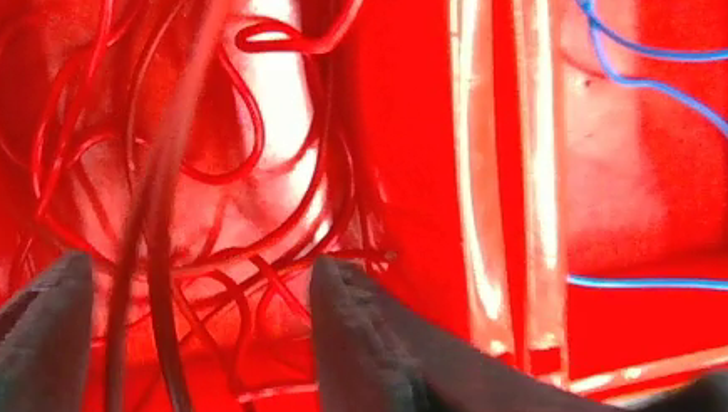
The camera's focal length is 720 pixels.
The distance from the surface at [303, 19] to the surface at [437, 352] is 124 millimetres.
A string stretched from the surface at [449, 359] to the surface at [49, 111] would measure 140 millimetres.
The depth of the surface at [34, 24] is 177 millimetres.
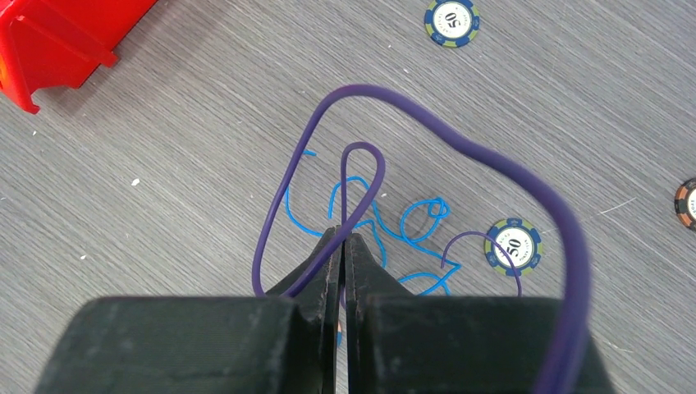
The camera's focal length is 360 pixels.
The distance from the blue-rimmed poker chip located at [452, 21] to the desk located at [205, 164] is 205 millimetres.
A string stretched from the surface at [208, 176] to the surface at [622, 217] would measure 294 millimetres.
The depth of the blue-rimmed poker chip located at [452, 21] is 257 millimetres.
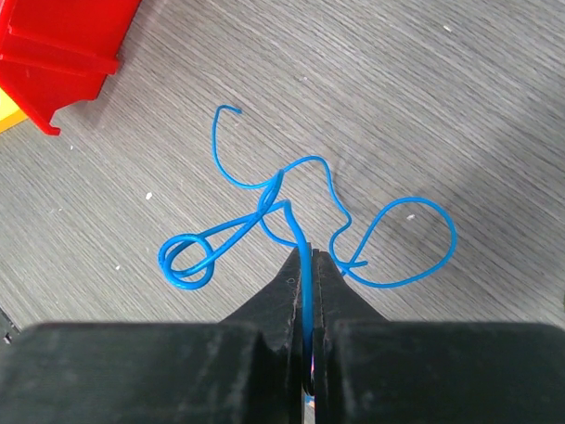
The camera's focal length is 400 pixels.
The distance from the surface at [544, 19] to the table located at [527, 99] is 34 millimetres.
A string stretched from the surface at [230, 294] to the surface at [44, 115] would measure 163 millimetres.
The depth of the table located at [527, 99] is 168 millimetres.
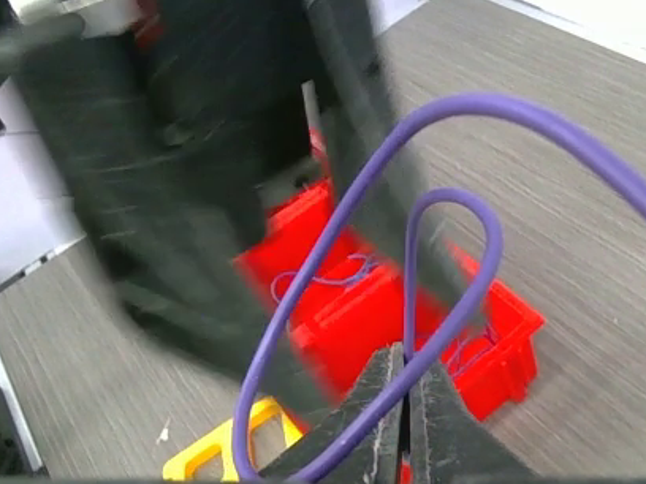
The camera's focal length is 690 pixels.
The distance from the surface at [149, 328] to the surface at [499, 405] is 358 millimetres.
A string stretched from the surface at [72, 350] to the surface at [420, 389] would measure 664 millimetres.
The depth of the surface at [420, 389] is 116 millimetres.
